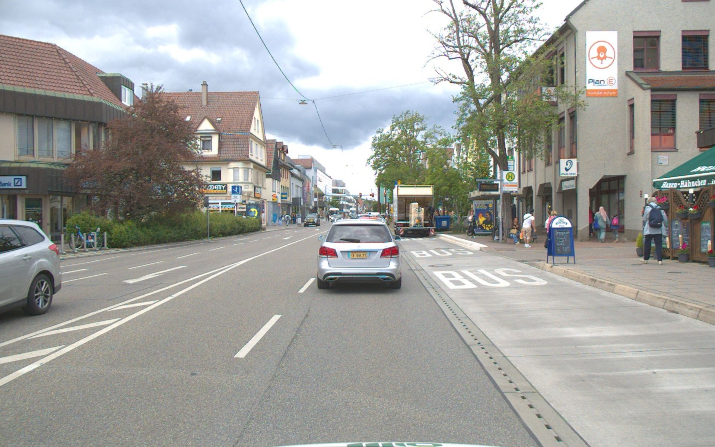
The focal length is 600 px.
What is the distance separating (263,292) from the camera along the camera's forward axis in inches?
485

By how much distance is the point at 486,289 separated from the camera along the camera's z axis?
495 inches

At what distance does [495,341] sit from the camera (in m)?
7.48

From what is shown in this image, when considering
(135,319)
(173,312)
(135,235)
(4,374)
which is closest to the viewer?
(4,374)

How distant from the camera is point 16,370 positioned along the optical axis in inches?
233

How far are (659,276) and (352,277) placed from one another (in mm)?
6213

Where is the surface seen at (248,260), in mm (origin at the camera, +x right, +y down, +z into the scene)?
(-3940, 1317, 20579)

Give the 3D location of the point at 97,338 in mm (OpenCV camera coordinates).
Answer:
(-3371, 1426, 7624)

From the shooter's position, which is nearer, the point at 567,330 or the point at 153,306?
the point at 567,330

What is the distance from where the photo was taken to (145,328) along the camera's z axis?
8.19 m

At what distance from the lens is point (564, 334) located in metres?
7.76

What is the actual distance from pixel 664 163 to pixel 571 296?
19729mm

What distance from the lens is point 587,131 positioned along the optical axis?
29.0m

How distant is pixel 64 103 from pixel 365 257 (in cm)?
2975

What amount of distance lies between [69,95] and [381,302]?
1245 inches

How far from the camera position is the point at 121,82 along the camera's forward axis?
42.3 meters

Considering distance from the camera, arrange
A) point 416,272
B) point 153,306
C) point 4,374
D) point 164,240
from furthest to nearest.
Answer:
point 164,240 > point 416,272 > point 153,306 > point 4,374

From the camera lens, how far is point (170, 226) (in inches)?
1482

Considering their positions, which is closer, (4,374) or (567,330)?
(4,374)

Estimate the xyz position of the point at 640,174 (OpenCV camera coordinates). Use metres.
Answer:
(12.79, -1.98, 27.71)

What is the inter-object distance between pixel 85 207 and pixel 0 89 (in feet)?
26.5

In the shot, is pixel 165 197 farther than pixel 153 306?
Yes

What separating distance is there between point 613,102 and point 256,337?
2616cm
